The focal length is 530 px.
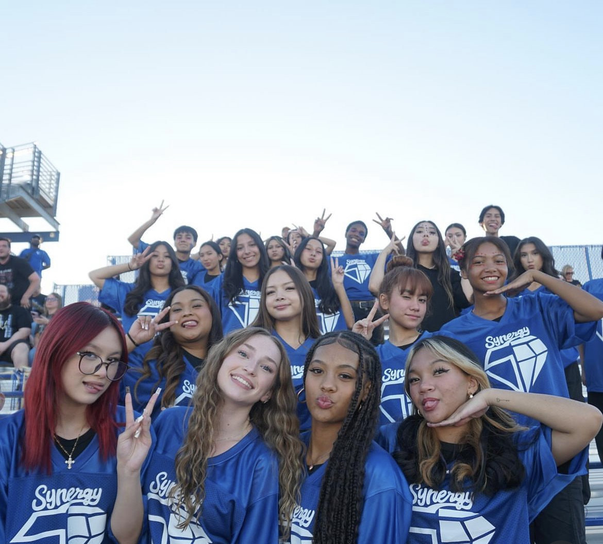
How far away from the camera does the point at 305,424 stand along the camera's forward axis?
309 cm

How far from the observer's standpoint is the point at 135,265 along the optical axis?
16.7 ft

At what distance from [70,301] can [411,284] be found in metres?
13.5

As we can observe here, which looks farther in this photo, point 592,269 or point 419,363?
point 592,269

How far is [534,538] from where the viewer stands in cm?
285

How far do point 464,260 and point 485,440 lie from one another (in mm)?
1608

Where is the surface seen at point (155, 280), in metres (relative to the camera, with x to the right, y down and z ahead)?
(-1.42, 0.08, 5.18)

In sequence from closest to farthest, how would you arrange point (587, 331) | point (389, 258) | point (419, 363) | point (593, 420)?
point (593, 420) → point (419, 363) → point (587, 331) → point (389, 258)

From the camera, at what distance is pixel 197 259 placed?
7676mm

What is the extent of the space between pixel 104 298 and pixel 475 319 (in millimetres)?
3579

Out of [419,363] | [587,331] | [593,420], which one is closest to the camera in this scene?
[593,420]

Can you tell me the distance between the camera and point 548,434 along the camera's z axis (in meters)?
2.32

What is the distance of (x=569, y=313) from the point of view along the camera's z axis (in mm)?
3229

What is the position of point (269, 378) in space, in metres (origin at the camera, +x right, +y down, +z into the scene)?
(-0.16, 0.55, 2.72)

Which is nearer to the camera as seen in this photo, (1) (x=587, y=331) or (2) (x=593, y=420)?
(2) (x=593, y=420)

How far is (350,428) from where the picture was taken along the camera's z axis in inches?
96.2

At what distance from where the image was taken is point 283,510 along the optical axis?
2336 mm

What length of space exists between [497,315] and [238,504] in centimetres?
206

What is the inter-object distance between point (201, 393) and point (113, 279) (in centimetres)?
308

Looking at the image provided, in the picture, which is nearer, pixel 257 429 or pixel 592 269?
pixel 257 429

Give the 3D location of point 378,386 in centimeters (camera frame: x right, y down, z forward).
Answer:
(38, 56, 259)

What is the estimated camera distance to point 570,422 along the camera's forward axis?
2.25 m

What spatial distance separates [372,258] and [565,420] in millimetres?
4232
